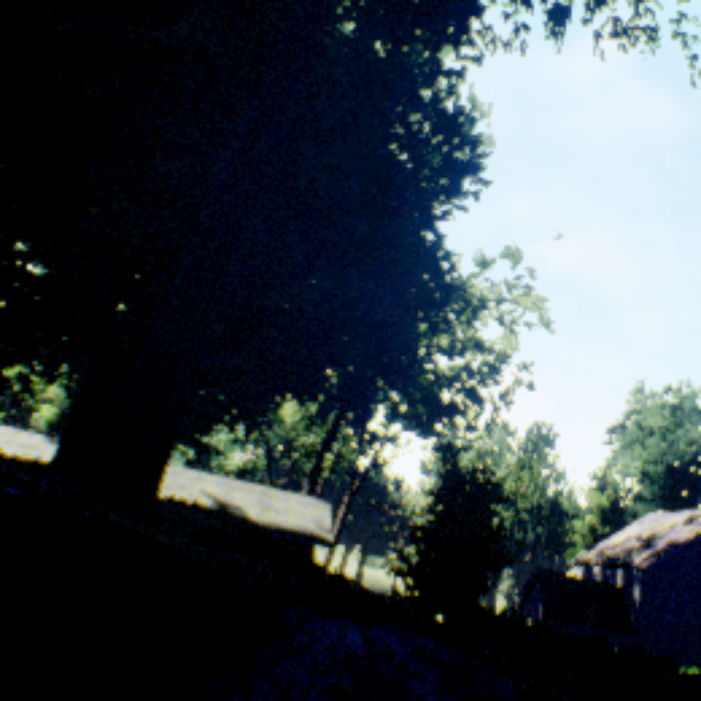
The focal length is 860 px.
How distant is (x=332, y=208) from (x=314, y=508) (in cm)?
2091

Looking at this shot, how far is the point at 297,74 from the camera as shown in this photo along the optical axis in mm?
12348

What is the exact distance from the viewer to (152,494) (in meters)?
10.6

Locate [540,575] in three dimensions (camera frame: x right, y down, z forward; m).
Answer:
(11.10, 13.04, 51.02)

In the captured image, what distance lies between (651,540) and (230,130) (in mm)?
38025

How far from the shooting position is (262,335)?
41634 millimetres

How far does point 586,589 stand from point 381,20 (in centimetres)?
3811

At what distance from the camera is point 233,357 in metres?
42.6

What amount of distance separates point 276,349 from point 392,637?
3787cm

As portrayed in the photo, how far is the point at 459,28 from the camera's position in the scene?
23.2m

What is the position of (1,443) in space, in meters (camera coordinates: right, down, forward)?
(-15.83, 4.03, 46.03)

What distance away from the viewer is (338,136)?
1147 inches

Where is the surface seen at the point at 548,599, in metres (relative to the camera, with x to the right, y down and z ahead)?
(11.18, 13.95, 49.35)

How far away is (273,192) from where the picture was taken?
1223 inches

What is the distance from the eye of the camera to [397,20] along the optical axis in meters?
24.1

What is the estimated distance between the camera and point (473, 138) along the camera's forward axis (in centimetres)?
3288
